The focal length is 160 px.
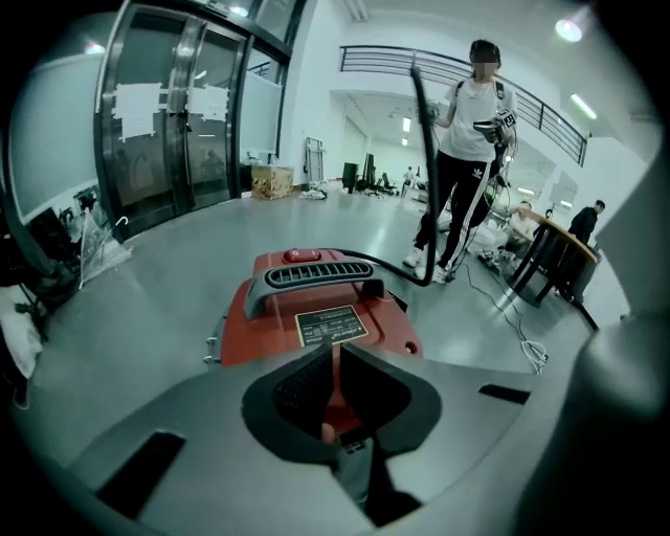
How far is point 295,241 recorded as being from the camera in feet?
3.974

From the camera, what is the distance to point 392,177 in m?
6.732

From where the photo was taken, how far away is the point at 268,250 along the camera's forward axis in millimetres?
1051

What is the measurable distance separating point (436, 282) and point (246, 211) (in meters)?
2.019

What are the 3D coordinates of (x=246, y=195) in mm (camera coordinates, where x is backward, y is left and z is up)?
(-2188, 1395, 1135)

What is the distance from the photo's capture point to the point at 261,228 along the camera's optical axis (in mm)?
1315

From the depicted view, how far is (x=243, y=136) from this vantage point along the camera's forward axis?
1.733 metres

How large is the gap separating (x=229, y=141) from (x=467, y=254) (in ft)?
11.419

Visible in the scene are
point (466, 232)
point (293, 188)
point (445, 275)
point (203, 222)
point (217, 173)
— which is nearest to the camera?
point (466, 232)

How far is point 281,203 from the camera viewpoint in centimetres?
207.2

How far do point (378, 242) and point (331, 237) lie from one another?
45.6 cm

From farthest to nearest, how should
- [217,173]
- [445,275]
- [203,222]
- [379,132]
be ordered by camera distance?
[379,132]
[217,173]
[203,222]
[445,275]

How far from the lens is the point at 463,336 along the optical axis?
0.674 m

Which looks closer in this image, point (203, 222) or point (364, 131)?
point (203, 222)

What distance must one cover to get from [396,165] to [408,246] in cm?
701.1

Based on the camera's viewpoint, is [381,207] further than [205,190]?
Yes

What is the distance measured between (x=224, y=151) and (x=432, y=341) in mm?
2872

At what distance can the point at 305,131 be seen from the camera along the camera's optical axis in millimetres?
2424

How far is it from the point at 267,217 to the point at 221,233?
549 mm

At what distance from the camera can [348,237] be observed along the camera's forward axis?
4.721 feet

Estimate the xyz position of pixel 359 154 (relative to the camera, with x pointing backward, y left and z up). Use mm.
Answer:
(-5903, -1065, 4830)

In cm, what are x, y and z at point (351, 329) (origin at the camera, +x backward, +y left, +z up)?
(-13.7, -1.5, -5.7)

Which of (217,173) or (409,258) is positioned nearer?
(409,258)
